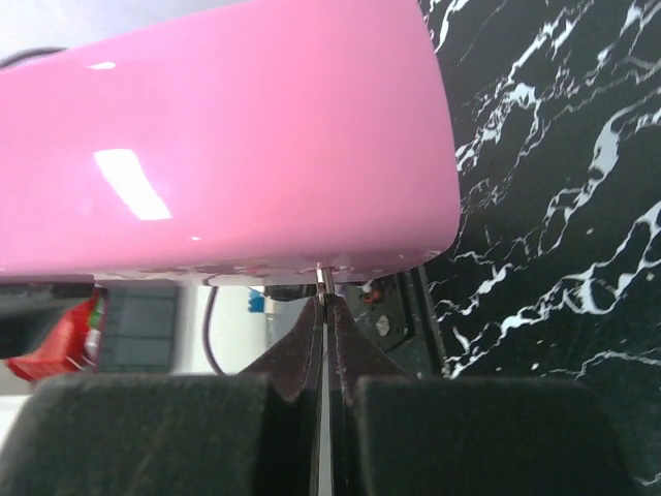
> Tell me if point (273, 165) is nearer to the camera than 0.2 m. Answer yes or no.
yes
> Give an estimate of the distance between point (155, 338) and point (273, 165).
Looks like 2.670 m.
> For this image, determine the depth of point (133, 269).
Depth: 0.112 m.
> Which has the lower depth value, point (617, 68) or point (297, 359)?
Point (297, 359), it seems.
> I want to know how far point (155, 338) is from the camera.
Close to 2.487 m.
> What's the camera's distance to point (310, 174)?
The camera is 0.103 m from point (310, 174).
